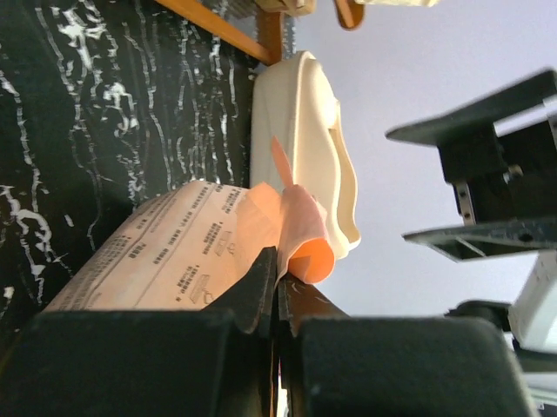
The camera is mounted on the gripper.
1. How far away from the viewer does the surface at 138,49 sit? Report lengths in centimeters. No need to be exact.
approx. 31 cm
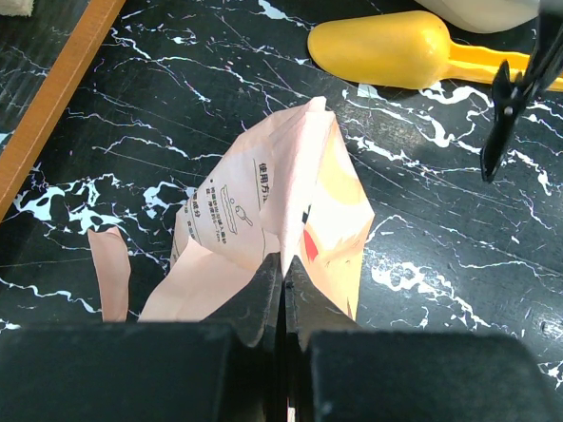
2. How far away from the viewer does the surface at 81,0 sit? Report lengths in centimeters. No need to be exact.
approx. 31 cm
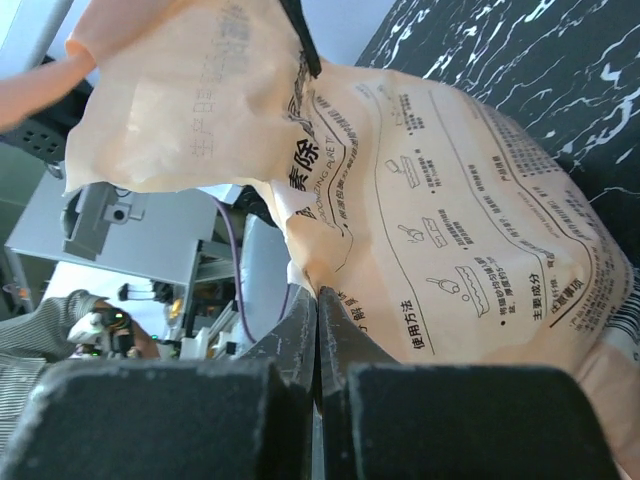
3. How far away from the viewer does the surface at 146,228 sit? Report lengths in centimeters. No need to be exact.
approx. 255 cm
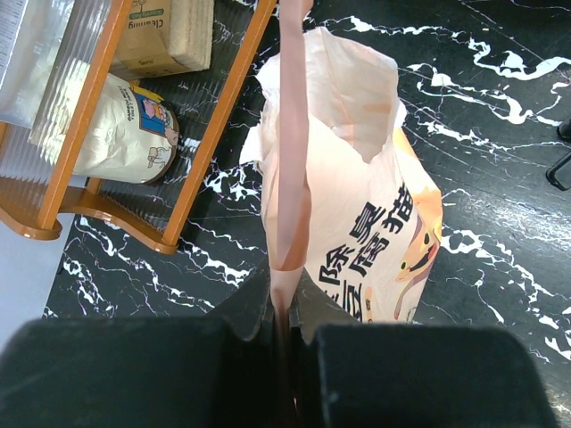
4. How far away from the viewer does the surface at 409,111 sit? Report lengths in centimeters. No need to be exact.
approx. 35 cm
